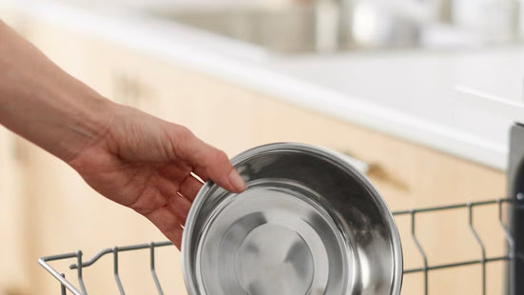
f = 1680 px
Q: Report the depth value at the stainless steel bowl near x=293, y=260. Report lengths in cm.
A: The depth is 135 cm.
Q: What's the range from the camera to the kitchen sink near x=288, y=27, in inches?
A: 120 in.
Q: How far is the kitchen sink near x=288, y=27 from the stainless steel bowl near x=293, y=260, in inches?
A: roughly 68 in
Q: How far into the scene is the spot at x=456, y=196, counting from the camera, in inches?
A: The camera is 68 in from the spot at x=456, y=196.
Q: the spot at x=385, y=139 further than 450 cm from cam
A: no
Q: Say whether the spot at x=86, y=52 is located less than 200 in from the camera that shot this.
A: yes
